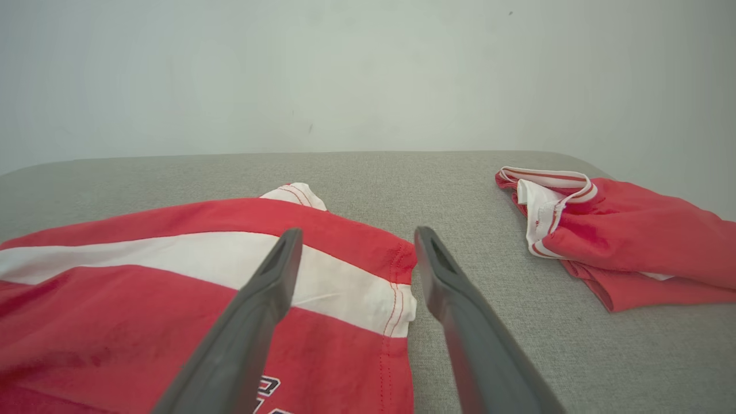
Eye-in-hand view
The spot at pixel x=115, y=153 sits 25.8 inches from the camera.
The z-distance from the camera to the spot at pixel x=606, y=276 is 8.2 inches.
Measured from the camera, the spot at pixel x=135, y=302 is 5.9 inches away.
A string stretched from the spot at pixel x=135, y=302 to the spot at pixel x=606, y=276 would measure 12.3 inches.
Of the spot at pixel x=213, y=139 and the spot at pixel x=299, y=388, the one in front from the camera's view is the spot at pixel x=299, y=388.
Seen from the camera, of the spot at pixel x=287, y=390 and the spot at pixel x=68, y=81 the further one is the spot at pixel x=68, y=81.
